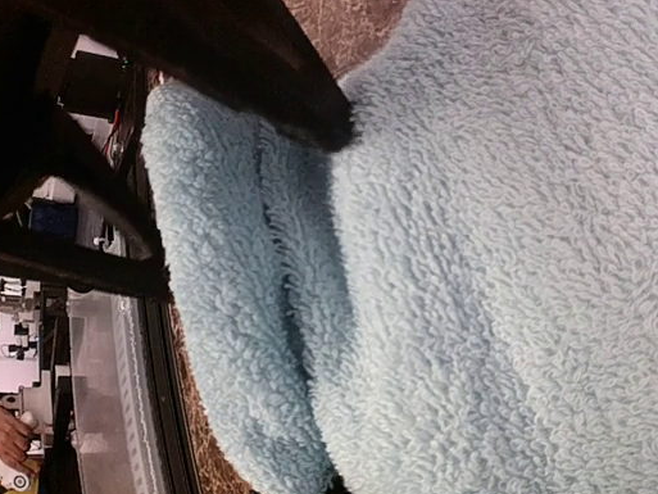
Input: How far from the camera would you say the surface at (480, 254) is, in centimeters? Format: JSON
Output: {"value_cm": 6.5}
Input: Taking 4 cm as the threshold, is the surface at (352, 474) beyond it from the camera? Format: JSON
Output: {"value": true}
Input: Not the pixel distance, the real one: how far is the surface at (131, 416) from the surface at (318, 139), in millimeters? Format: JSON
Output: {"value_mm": 269}
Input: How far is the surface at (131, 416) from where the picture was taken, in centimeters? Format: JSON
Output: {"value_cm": 26.7}
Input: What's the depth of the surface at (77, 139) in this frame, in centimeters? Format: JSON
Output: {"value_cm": 12.6}
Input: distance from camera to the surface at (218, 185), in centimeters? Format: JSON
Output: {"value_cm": 8.1}
